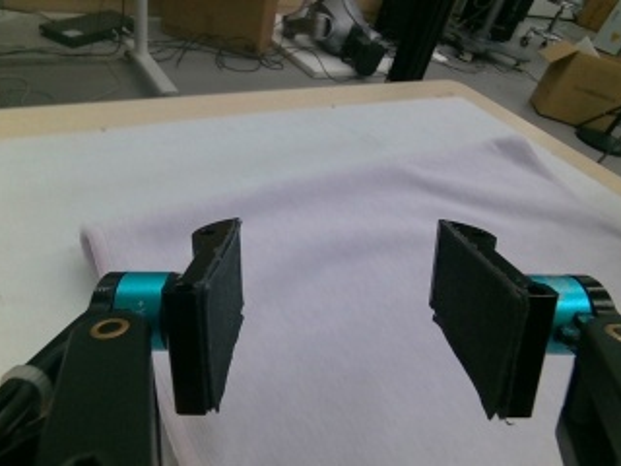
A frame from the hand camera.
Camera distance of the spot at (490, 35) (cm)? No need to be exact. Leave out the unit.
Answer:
336
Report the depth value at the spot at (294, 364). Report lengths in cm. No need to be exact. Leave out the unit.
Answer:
18
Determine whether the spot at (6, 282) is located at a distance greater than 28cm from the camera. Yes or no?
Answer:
No
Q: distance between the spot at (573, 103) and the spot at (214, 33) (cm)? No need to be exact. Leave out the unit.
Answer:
201
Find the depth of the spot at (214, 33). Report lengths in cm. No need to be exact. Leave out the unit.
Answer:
212
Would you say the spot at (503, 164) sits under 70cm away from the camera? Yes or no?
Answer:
Yes
